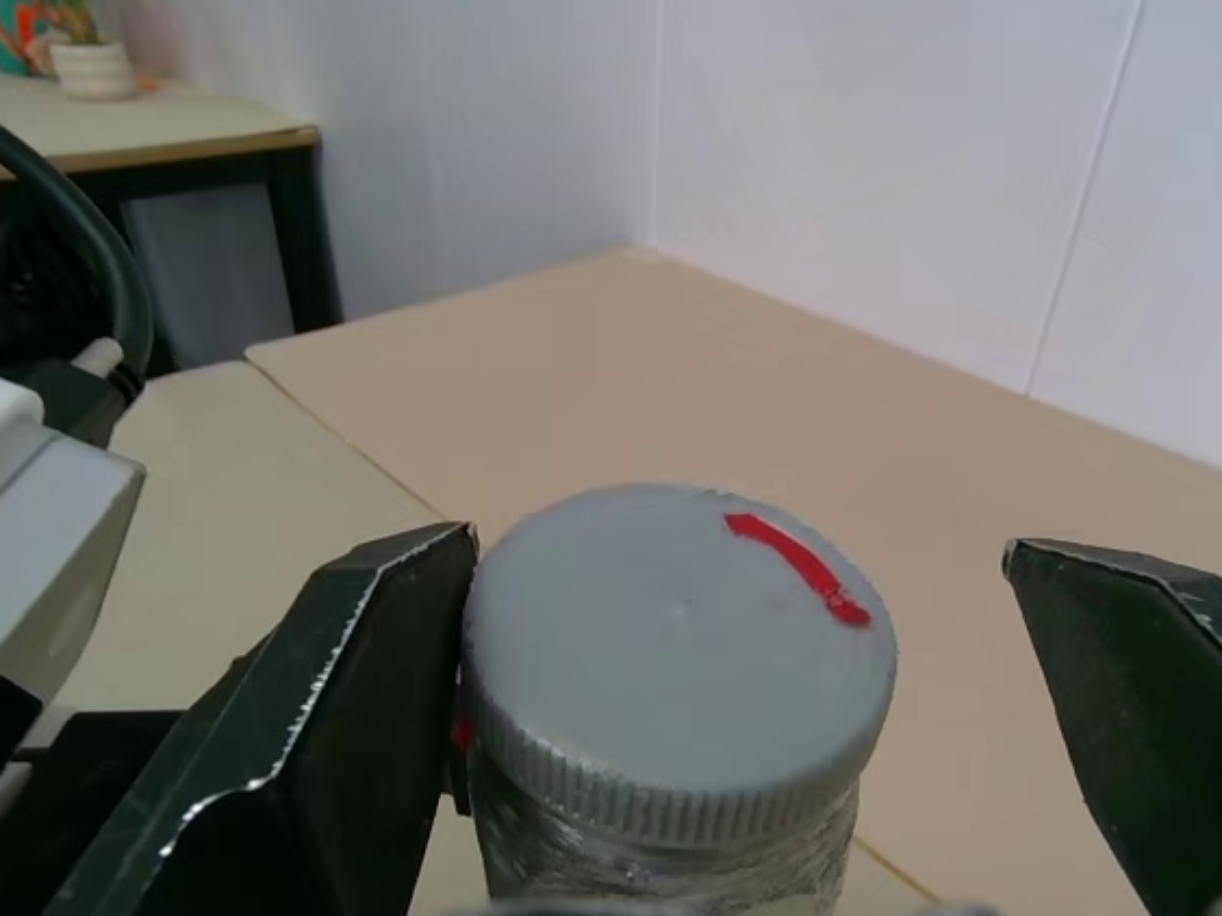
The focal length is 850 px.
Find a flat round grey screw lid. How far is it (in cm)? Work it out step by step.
Pixel: (673, 660)
Opposite edges: (462, 650), (893, 681)
Size in the image = sqrt((893 - 462)^2 + (681 - 650)^2) = 432 px
Actual size: about 4.1 cm
Distance from the camera = focal length * actual size / size in the image = 850 * 4.1 / 432 = 8.1 cm
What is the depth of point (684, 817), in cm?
6.8
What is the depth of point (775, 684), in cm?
7.7
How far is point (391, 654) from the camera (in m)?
0.069
